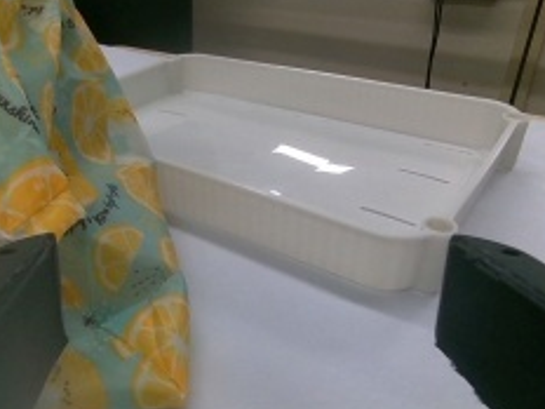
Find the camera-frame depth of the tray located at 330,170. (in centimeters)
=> Close to 37.7 centimeters.
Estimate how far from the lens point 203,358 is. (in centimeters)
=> Maybe 22.4 centimeters.
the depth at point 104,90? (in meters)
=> I'd estimate 0.246 meters.
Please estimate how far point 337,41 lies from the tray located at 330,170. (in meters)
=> That's roughly 1.408 meters.
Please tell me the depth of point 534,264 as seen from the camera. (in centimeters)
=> That's 8.9 centimeters.
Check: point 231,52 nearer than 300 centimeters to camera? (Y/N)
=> Y
